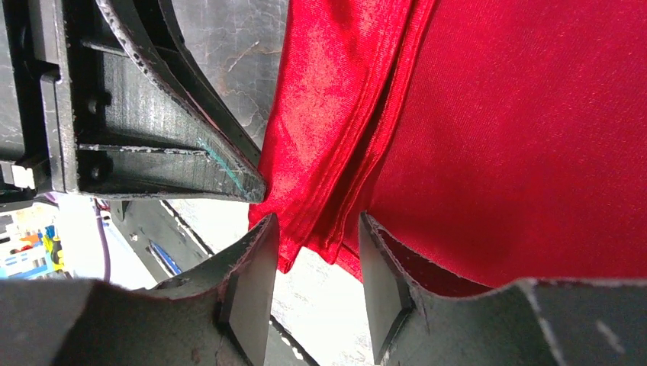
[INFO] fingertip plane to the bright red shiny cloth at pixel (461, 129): 0.8 cm
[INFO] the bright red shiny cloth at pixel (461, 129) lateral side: right
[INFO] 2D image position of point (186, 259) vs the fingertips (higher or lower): lower
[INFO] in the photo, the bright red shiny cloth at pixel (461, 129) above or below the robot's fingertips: above
